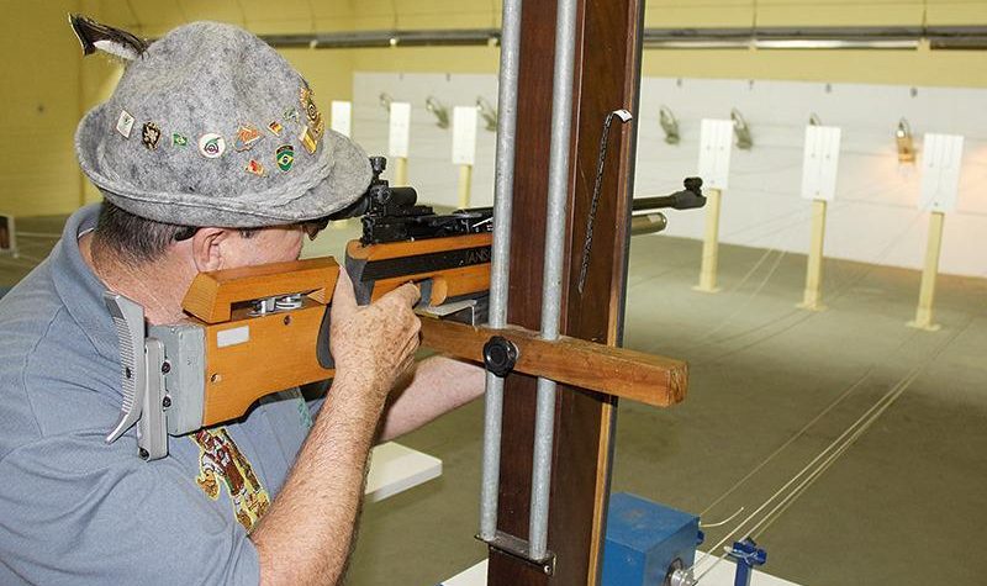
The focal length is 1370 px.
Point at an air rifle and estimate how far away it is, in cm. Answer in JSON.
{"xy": [296, 301], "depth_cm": 160.0}
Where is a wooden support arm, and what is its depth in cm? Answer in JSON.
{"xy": [570, 360], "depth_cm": 146.1}
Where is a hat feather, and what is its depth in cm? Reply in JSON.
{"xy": [106, 38], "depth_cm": 151.9}
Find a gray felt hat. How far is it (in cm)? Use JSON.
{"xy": [218, 136], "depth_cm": 146.4}
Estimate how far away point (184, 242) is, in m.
1.51
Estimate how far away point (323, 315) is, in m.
1.62
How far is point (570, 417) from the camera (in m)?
1.55
